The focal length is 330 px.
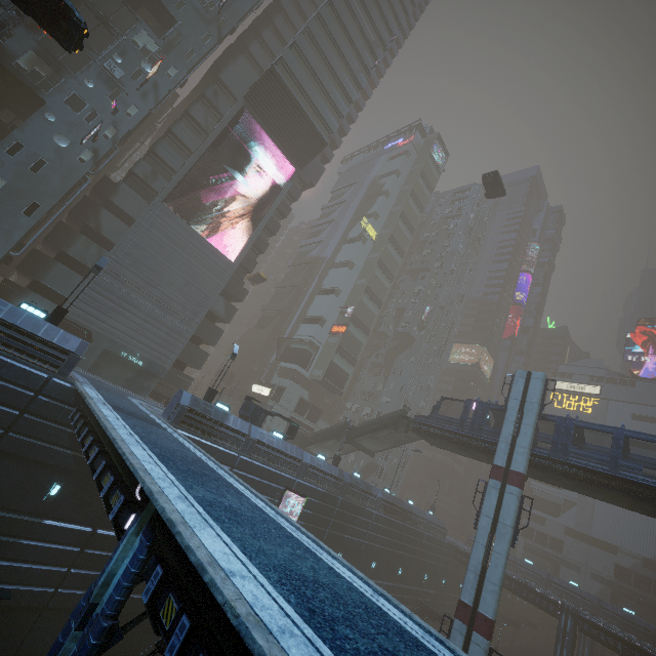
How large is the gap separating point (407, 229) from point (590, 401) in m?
62.5

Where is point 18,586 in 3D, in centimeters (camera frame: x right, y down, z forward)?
(-1455, 1219, 1545)

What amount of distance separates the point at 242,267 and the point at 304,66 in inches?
904

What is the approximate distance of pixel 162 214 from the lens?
29.3m

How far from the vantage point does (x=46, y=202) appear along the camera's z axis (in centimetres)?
2516

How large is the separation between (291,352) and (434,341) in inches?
1282

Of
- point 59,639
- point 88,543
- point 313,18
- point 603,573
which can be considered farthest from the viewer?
point 603,573

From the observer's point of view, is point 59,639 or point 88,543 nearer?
point 59,639

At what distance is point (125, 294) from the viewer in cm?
2756

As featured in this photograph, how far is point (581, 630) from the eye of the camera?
3509cm

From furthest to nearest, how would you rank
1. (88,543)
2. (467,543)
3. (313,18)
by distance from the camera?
(467,543) → (313,18) → (88,543)

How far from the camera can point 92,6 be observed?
87.6 feet

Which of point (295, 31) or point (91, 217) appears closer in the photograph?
point (91, 217)

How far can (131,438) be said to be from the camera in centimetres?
1036

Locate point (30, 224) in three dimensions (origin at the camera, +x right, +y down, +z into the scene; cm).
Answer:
(-2230, -771, 2456)

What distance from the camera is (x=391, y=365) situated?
70.1 metres

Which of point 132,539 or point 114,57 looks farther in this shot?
point 114,57

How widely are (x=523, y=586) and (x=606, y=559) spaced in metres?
41.5

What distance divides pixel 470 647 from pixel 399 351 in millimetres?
49294

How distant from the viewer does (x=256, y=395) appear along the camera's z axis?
5309 cm

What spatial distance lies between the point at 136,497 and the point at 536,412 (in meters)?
26.7

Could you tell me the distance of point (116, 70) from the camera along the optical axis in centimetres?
2759

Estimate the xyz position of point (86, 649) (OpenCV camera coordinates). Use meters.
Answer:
(-4.44, 5.92, 6.04)
